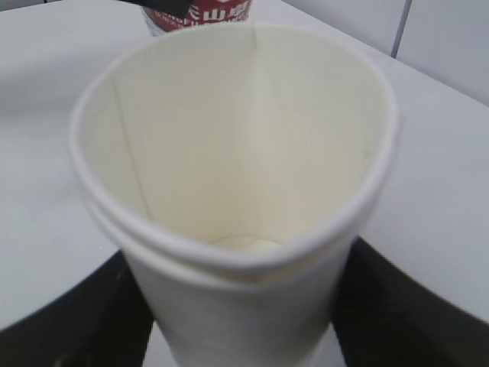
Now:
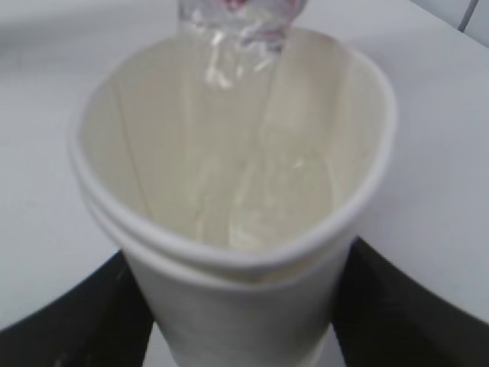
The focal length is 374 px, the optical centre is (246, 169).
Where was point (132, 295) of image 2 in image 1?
on the gripper
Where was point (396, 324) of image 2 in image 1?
on the gripper
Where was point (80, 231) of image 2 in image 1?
[36, 290]
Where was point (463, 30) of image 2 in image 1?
[395, 57]
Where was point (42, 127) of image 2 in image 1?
out of view
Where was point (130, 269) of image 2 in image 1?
on the gripper
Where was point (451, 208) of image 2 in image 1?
[394, 224]
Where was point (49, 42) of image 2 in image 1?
[1, 102]
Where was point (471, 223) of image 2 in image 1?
[414, 236]
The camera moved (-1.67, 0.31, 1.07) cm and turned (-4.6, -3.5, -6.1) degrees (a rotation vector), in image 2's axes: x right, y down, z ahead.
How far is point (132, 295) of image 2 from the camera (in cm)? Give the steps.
Same point in image 1: it moves with the camera, so can't triangulate
Depth ≈ 9.0 cm
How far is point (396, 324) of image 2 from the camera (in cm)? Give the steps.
Same point in image 1: it moves with the camera, so can't triangulate
Depth ≈ 7.1 cm
